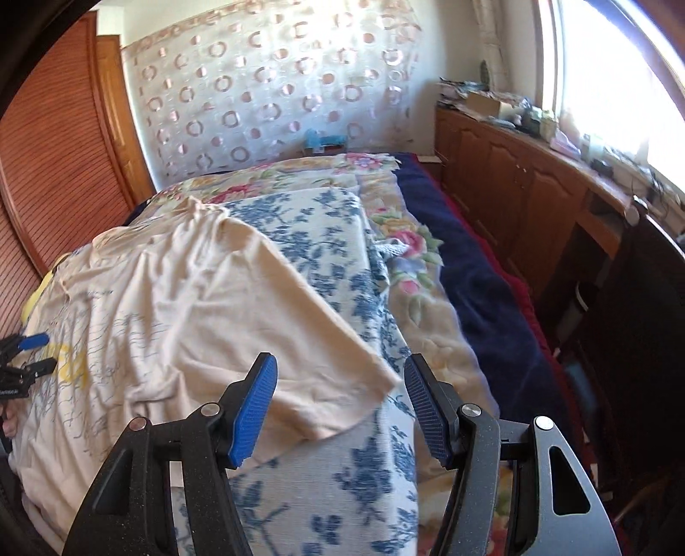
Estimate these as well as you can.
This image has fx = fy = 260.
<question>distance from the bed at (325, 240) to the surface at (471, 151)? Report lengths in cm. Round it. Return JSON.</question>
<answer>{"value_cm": 152}</answer>
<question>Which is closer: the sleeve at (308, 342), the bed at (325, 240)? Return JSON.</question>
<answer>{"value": "sleeve"}</answer>
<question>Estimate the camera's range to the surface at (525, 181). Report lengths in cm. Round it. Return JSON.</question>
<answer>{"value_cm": 90}</answer>
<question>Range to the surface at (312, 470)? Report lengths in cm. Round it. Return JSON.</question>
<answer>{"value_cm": 13}</answer>
